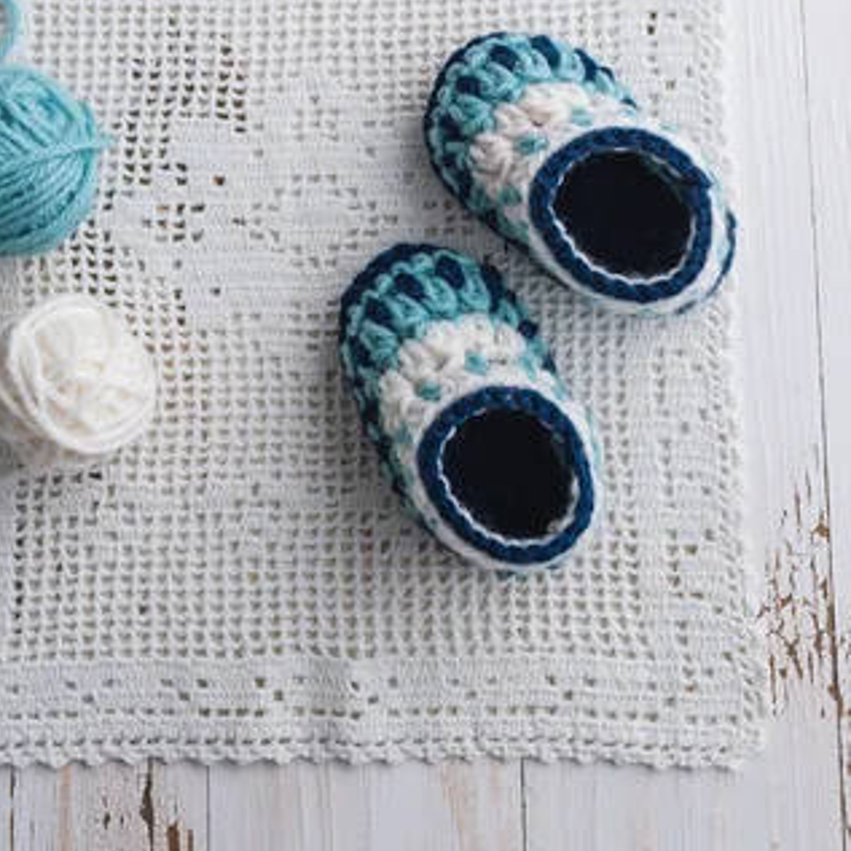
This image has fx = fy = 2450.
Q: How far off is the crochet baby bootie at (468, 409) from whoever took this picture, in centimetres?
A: Depth: 73.4 cm.
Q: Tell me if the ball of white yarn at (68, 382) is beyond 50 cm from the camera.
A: yes
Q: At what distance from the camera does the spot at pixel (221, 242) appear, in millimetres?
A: Close to 790 mm.
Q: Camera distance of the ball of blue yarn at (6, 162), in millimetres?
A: Its depth is about 742 mm.
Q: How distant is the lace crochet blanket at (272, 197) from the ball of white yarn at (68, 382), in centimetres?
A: ~9.6 cm
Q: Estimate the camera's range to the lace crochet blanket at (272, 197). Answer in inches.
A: That's 31.2 in.
